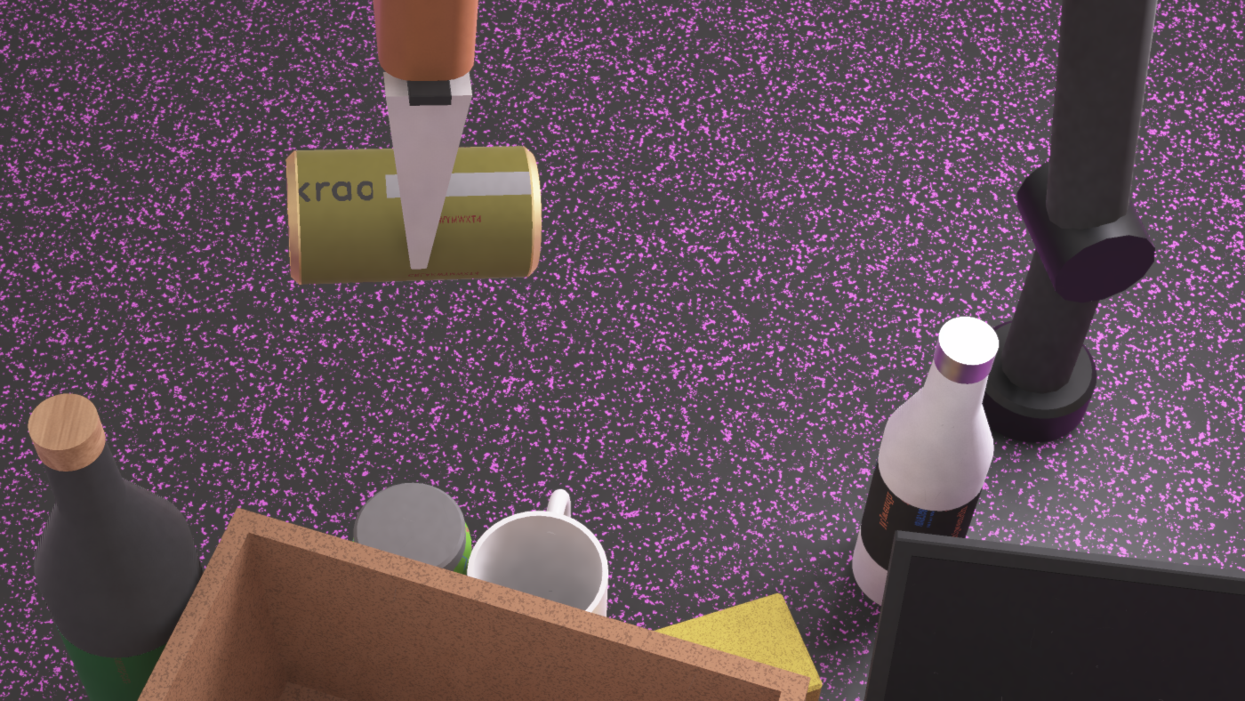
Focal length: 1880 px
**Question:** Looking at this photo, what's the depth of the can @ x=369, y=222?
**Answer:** 35.5 inches

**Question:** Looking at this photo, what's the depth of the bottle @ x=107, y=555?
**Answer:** 34.4 inches

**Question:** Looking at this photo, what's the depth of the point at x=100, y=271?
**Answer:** 49.3 inches

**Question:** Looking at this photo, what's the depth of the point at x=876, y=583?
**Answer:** 43.5 inches

